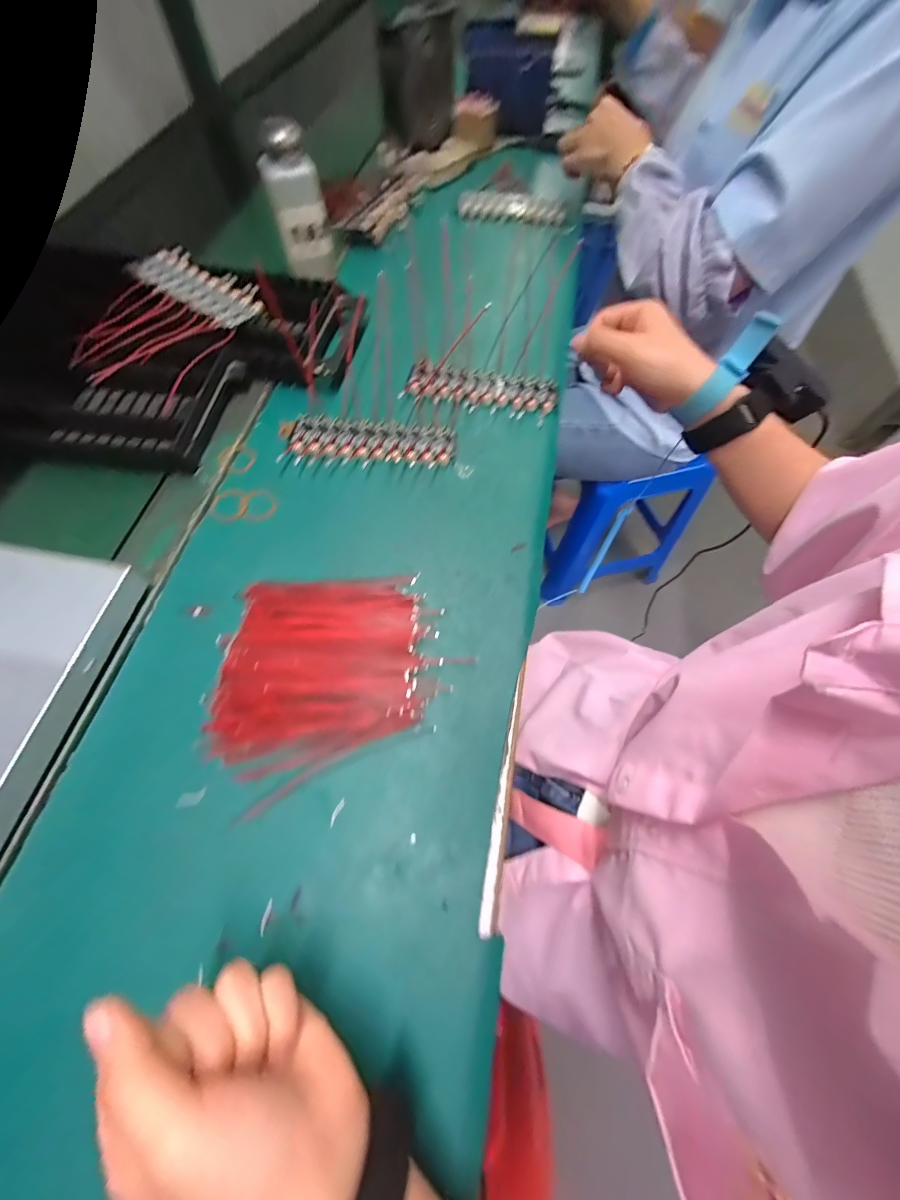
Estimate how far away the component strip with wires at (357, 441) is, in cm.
39.1
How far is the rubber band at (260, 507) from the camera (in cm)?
36.0
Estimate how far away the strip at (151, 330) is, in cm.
41.5
